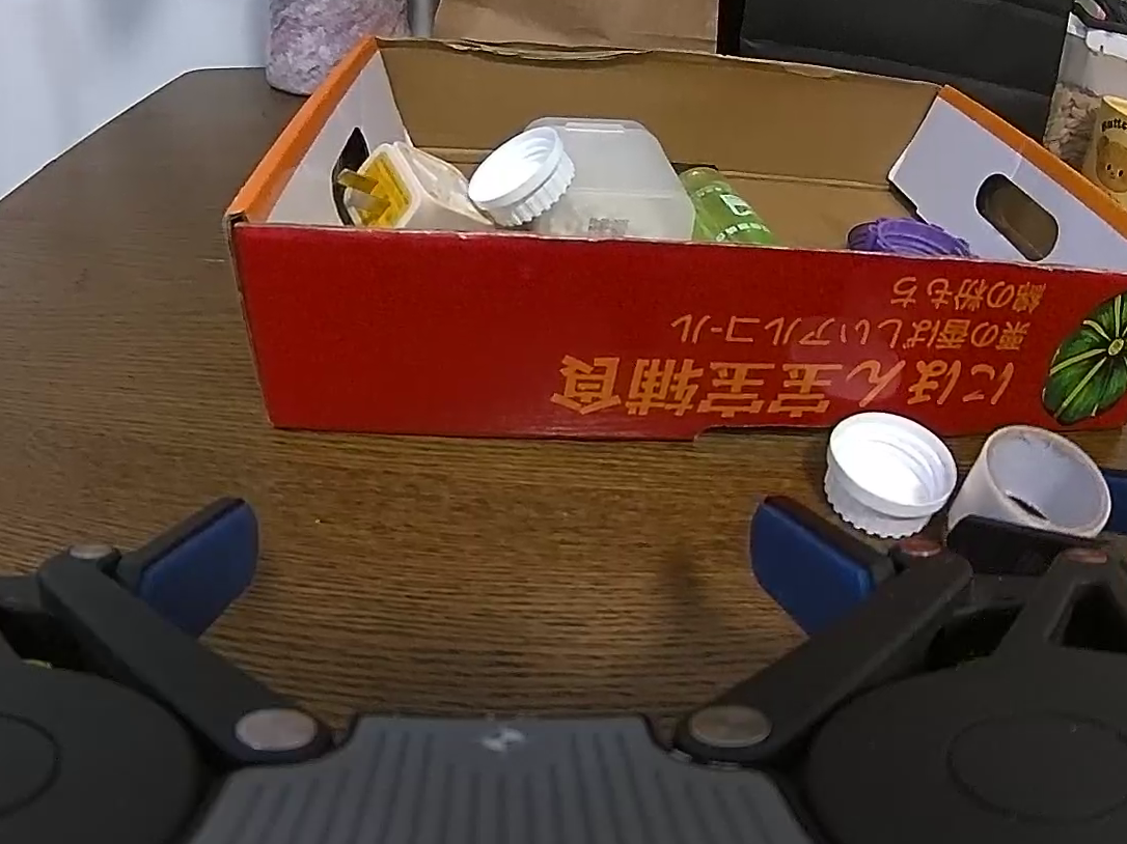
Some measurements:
### If you listed the objects in the order a Hebrew reader scans a line, which comes first, the green bottle located at (727, 218) or the white ribbed plastic cap located at (525, 175)?
the green bottle

### If a robot asked for the leftmost of the white ribbed plastic cap located at (525, 175) and the green bottle located at (727, 218) picked the white ribbed plastic cap located at (525, 175), did it make a mistake?
no

